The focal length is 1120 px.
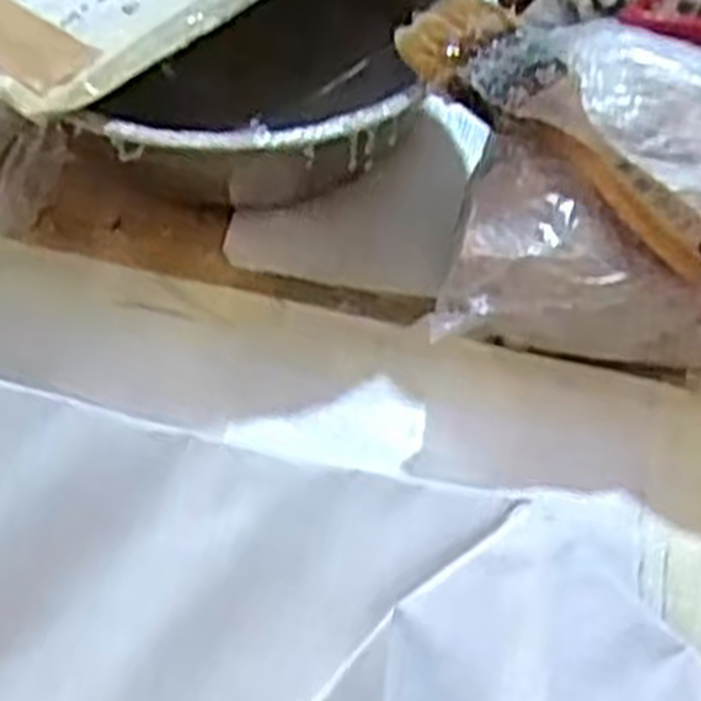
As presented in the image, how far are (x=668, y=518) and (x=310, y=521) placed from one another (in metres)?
0.140

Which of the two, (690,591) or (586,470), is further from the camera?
(586,470)

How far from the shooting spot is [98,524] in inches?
15.13

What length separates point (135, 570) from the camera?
0.383 metres

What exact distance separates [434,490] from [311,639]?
70 mm

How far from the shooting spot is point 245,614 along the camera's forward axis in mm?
383

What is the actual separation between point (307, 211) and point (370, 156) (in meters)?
0.051

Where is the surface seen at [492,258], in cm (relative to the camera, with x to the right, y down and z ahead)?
(5.5, -3.6, 43.5)

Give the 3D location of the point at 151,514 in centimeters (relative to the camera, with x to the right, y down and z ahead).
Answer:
(-6.9, 5.7, 39.1)

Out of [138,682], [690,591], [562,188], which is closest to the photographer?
[138,682]

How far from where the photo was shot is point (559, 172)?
17.61 inches

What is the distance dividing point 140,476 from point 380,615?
97 mm

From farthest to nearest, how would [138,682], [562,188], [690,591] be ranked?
1. [562,188]
2. [690,591]
3. [138,682]

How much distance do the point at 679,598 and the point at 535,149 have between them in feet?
0.599

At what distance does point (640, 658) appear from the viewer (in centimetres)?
37.4

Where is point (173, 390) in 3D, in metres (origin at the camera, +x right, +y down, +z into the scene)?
(-0.074, 0.017, 0.474)

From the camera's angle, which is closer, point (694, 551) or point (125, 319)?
point (694, 551)

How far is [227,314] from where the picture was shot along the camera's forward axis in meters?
0.483

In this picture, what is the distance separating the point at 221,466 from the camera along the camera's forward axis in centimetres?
40.2

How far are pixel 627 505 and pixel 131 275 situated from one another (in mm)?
233

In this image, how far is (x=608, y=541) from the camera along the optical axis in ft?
1.357

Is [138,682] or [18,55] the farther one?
[18,55]

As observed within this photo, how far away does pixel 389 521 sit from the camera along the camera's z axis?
405mm
